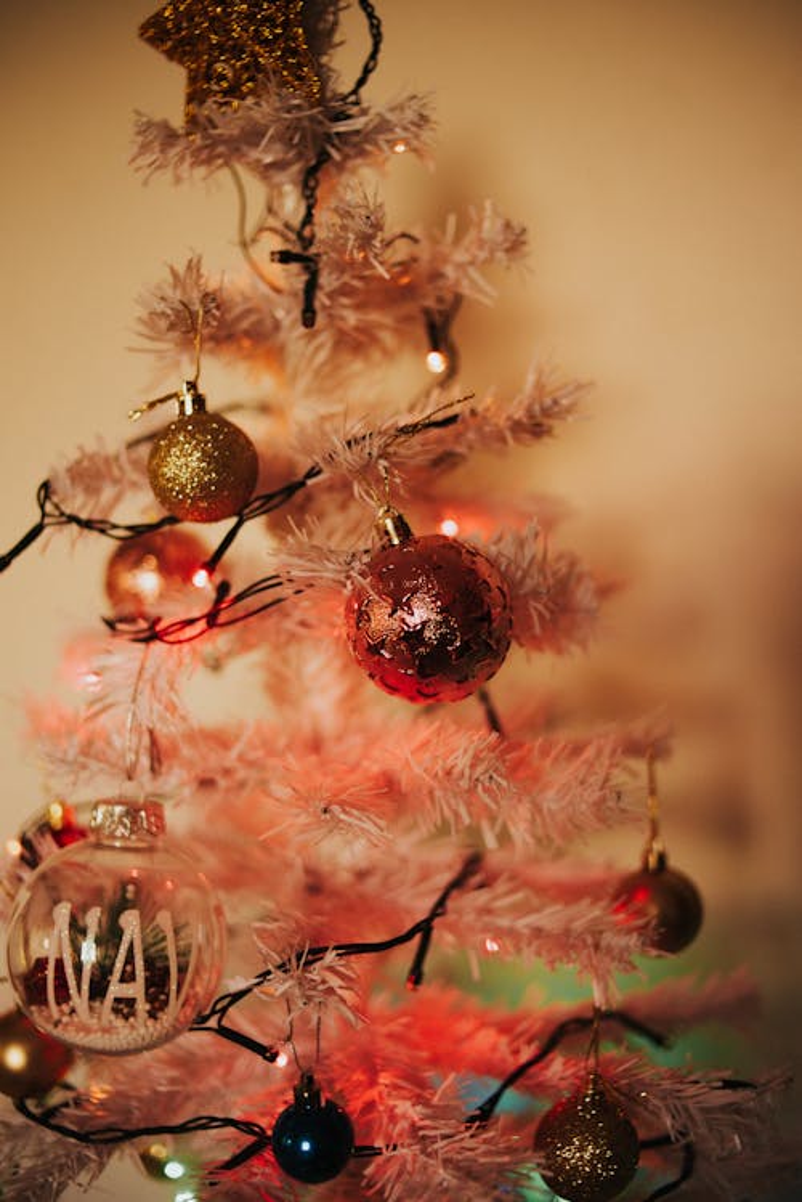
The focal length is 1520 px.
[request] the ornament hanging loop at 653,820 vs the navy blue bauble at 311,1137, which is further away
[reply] ornament hanging loop
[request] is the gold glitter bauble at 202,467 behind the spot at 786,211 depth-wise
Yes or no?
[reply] No.
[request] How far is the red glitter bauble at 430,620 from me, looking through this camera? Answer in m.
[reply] 0.507
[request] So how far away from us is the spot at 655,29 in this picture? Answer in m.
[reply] 0.693
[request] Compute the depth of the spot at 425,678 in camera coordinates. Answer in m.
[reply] 0.517
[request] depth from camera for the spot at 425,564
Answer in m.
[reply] 0.511
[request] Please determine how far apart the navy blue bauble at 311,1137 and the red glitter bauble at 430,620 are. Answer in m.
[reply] 0.184
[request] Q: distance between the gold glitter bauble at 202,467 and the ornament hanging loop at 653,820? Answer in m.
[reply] 0.239
